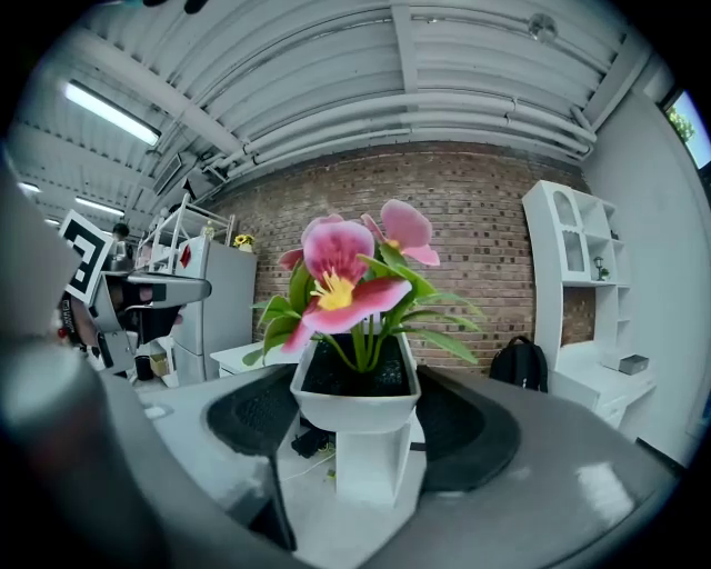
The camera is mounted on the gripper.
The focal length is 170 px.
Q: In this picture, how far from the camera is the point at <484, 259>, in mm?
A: Approx. 993 millimeters
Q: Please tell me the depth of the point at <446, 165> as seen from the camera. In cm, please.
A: Approx. 111.1 centimeters
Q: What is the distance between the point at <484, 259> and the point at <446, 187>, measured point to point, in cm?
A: Approx. 62.2 centimeters
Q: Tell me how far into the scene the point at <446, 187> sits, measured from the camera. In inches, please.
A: Approx. 43.3 inches
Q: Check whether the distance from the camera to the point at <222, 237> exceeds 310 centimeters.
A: No
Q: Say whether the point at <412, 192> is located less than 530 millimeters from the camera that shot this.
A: No
